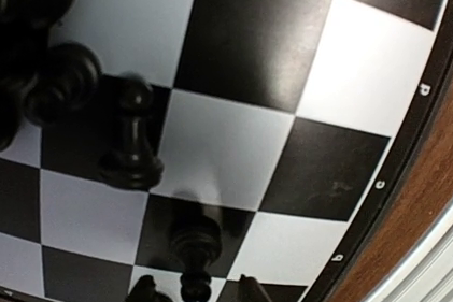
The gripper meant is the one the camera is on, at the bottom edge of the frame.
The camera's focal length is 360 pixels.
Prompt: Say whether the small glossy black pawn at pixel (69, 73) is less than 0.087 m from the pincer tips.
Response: yes

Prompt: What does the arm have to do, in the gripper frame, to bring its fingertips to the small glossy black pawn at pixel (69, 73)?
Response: left 0.028 m, then up 0.062 m, then forward 0.008 m

